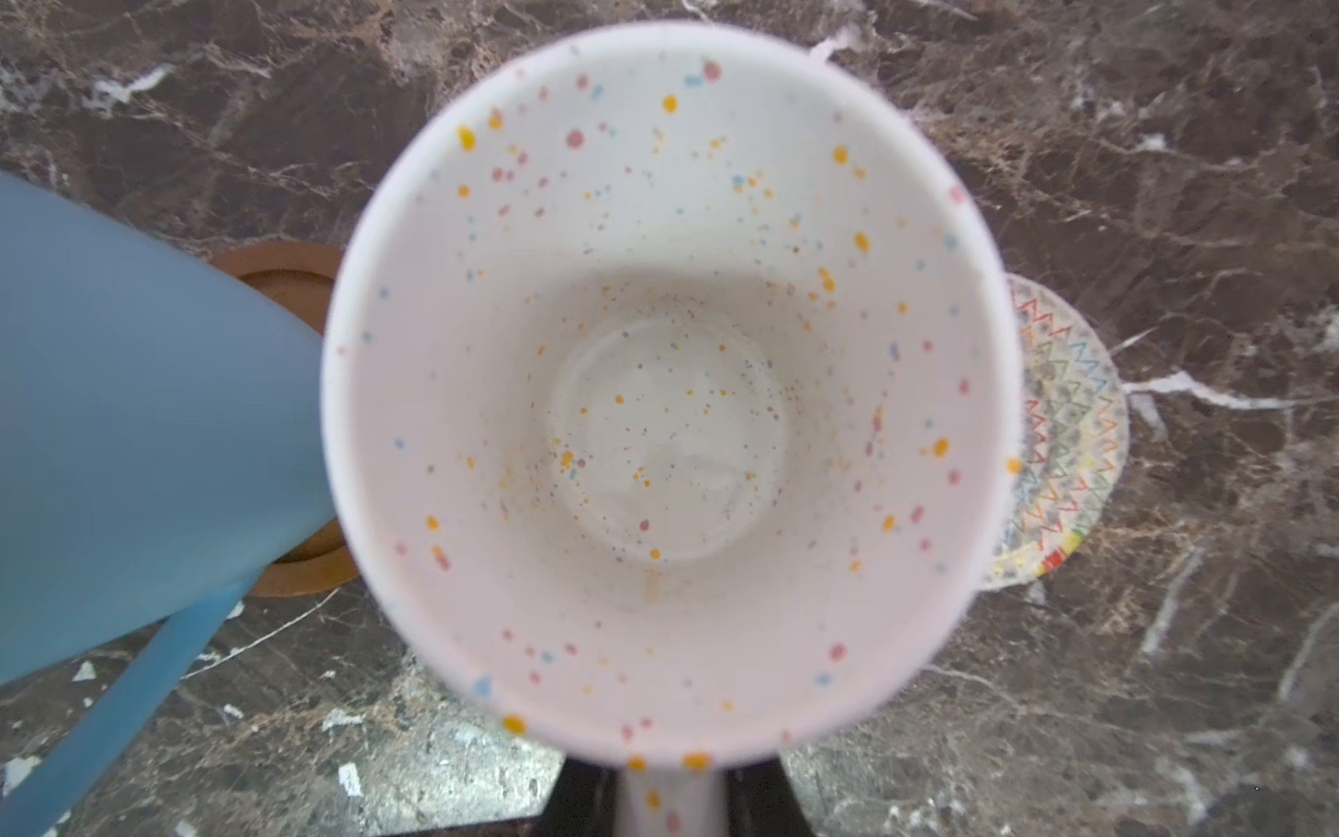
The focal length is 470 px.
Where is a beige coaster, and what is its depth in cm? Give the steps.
Pixel: (1065, 434)
Edges: (1051, 570), (1074, 309)
Apparent size = √((1074 − 1051)² + (570 − 309)²) = 262 px
Actual size ≈ 8.7 cm
Distance from the camera = focal length × actual size / apparent size = 470 × 8.7 / 262 = 15.6 cm
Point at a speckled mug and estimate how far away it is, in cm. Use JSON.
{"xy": [667, 392], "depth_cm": 13.5}
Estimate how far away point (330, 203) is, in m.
0.168
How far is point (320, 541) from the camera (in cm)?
15.3
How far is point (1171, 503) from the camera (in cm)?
17.4
